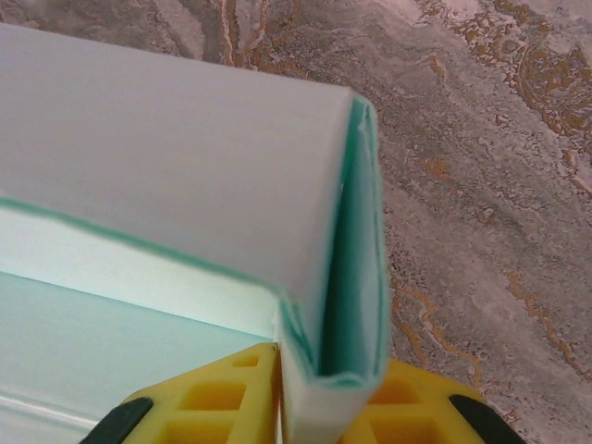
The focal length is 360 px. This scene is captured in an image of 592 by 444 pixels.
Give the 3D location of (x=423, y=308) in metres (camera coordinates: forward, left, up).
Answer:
(0.128, -0.045, -0.030)

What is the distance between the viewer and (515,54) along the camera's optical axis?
5.21 inches

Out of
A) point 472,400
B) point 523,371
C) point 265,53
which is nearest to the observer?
point 472,400

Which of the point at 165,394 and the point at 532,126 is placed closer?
the point at 165,394

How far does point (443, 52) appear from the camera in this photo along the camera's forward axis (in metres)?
0.135

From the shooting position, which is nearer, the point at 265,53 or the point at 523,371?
the point at 523,371

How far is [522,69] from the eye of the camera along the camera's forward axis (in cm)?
13.1

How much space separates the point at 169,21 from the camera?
149 millimetres

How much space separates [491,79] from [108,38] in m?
0.155

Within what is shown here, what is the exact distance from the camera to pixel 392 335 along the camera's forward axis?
12.8cm

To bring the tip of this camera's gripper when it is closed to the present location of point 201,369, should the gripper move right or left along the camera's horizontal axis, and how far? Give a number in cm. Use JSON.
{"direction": "left", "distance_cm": 2.1}

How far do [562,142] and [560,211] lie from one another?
0.025 metres

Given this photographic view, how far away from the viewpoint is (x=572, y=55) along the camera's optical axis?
13.0 cm

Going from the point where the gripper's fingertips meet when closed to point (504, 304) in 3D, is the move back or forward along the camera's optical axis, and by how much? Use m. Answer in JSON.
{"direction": "forward", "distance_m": 0.031}

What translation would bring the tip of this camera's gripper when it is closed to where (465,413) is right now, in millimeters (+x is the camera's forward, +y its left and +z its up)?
(-36, -26, 5)

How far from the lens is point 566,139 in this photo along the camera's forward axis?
128mm

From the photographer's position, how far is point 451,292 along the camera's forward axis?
12.7 centimetres

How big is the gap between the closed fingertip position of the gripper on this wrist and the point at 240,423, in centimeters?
3.8

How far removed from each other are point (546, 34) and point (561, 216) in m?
0.068

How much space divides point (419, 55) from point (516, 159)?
5.3 centimetres

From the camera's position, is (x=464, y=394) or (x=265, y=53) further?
(x=265, y=53)

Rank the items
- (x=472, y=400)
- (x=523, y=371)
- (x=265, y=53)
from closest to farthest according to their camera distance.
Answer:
(x=472, y=400) → (x=523, y=371) → (x=265, y=53)

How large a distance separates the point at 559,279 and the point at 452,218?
4.1cm

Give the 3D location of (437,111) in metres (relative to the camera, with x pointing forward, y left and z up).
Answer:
(0.133, -0.052, 0.041)

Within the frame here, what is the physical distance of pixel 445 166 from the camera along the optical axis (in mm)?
131

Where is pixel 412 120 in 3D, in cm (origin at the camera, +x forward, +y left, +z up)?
(13.4, -4.3, 3.8)
